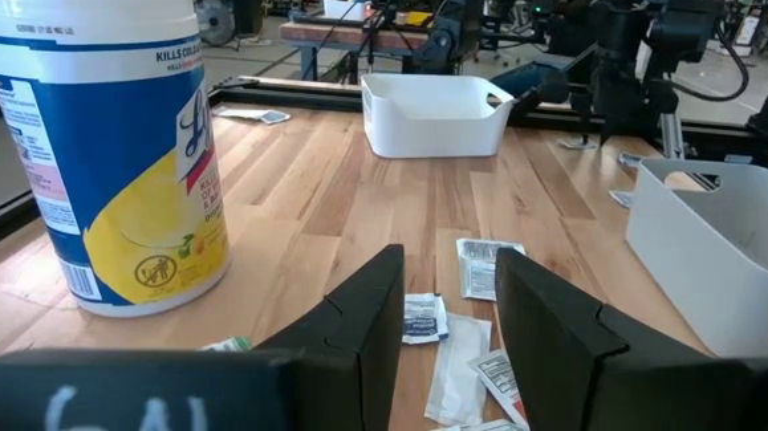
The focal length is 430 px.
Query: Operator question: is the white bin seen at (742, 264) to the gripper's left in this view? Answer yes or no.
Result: no
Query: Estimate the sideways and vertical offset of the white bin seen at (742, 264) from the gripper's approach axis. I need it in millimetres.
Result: Aligning the claw with the white bin seen at (742, 264) in the gripper's own frame takes 195 mm right and 78 mm down.
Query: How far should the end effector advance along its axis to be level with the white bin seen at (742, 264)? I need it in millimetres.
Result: The forward distance from the fingertips along the approach axis to the white bin seen at (742, 264) is 144 mm.
